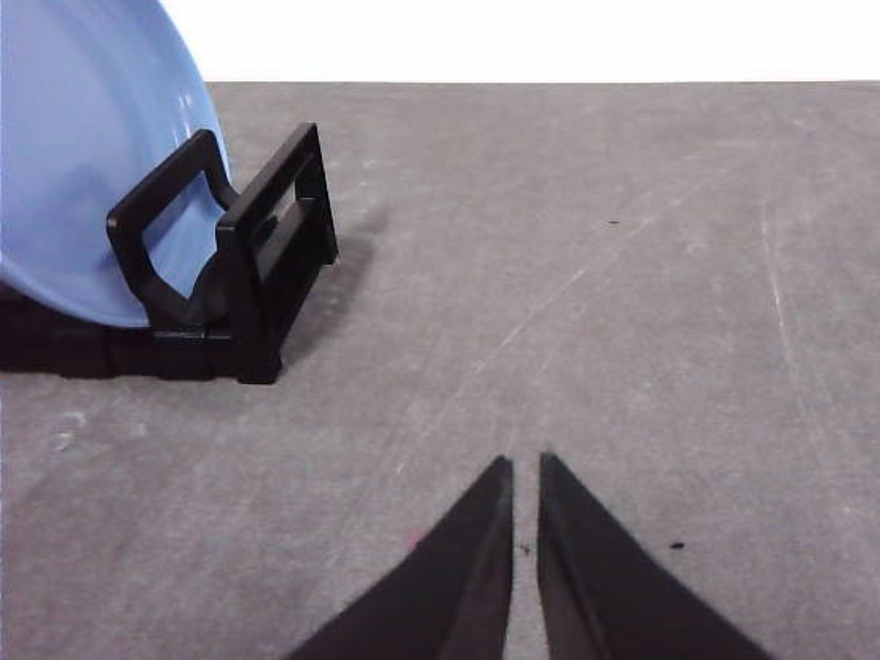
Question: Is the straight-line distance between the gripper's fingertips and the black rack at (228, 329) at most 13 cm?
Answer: no

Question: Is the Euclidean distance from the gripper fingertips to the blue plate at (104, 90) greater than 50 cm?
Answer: no

